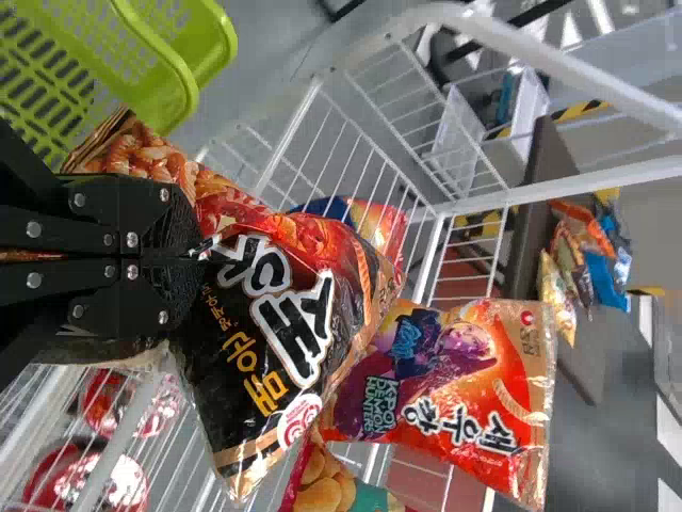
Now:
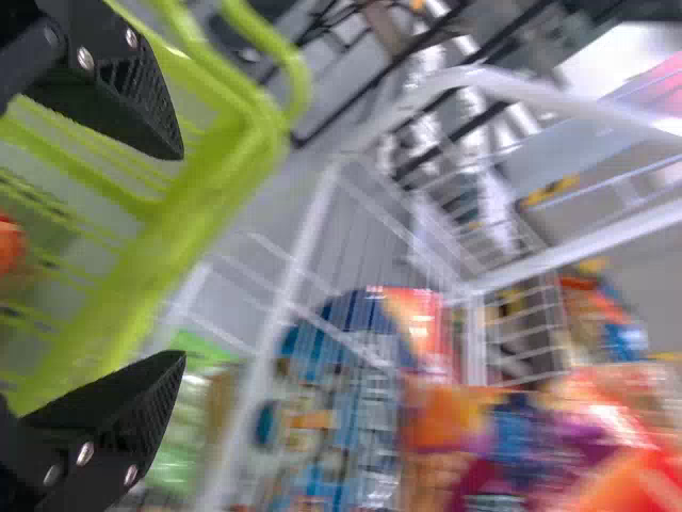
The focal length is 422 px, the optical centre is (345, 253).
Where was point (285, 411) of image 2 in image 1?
hidden
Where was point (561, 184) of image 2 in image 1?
[600, 103]
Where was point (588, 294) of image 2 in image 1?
[583, 224]
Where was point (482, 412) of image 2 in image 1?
[395, 316]
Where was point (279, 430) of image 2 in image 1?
hidden
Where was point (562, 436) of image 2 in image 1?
[446, 345]
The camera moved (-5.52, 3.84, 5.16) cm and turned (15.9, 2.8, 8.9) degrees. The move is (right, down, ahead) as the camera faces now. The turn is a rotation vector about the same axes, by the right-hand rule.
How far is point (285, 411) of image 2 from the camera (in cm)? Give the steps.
Match in image 1: hidden, so can't triangulate
Estimated depth ≈ 43.7 cm
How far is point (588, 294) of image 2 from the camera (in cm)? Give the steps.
Match in image 1: (583, 224)
Lens distortion: small
Without the rotation = (583, 224) rotated by (-15.9, -2.8, -8.9) degrees = (560, 306)
Shift in x = 560 - 588 = -28 px
Pixels from centre = 560 - 345 = 215 px
Depth = (focal length · move right - pixels from centre · move ahead) / shift = (422 · (-5.52) - 215 · 5.16) / (-28) = (-2329.44 - 1109.4) / (-28) = -3438.84 / (-28) = 122.8 cm
